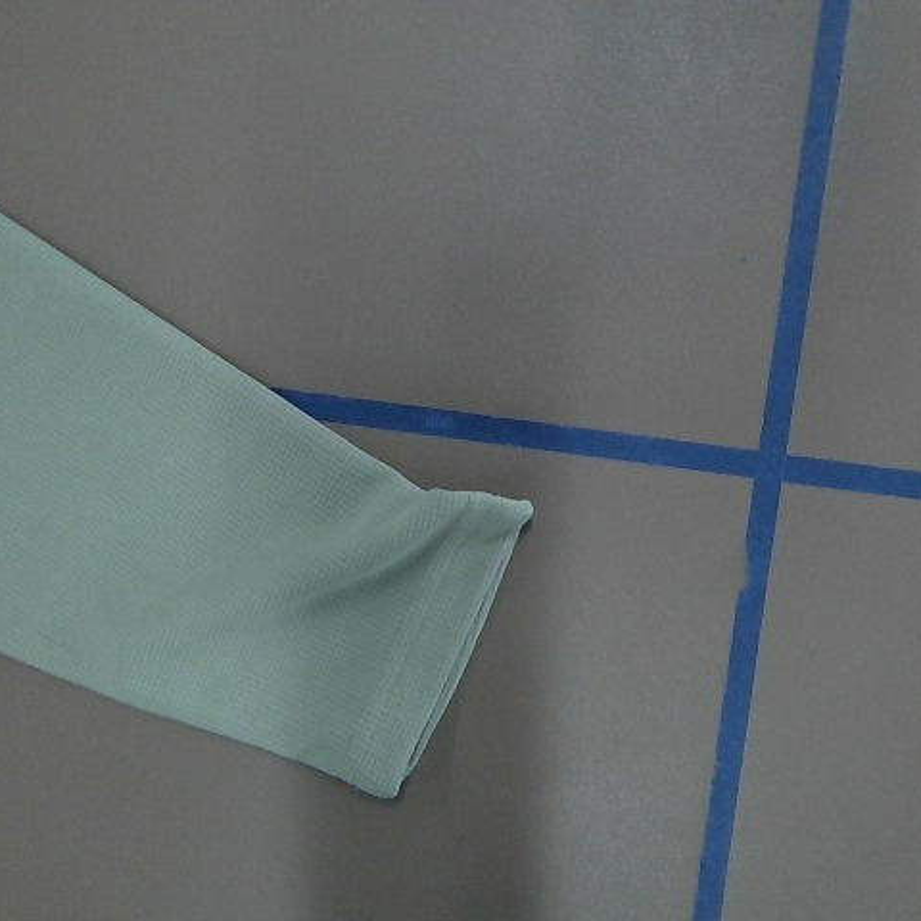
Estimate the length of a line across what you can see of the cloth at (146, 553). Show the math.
Real span ≈ 13.3 cm
Edge pixels: (75, 681), (245, 376)
Span in pixels = √((245 − 75)² + (681 − 376)²) = 349 px
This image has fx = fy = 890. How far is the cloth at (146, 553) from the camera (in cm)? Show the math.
Depth = focal length × real span / span in pixels = 890 × 13.3 / 349 = 33.9 cm
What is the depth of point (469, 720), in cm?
32.7
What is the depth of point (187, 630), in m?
0.33
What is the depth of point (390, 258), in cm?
32.2
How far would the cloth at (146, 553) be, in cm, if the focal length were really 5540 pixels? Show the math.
Depth = focal length × real span / span in pixels = 5540 × 13.3 / 349 = 211.1 cm
